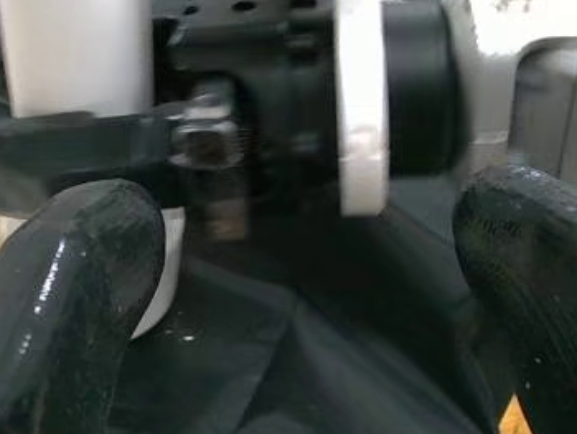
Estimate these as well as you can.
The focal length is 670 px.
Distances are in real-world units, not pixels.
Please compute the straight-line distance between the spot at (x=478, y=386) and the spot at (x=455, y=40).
0.112 metres.
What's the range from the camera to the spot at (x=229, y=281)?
0.222 metres.
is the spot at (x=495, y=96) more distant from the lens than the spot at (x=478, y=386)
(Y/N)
N.
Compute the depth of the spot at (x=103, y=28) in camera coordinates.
0.151 metres.
